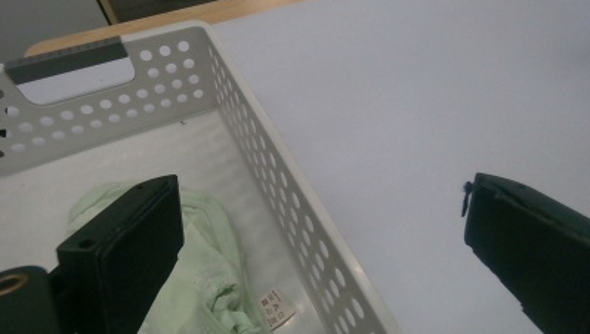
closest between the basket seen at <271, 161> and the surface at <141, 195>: the surface at <141, 195>
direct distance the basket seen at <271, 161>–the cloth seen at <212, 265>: 2.9 inches
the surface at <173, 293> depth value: 7.4 inches
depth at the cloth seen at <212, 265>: 7.6 inches
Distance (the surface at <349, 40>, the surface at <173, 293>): 12.7 inches
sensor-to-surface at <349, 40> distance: 14.9 inches
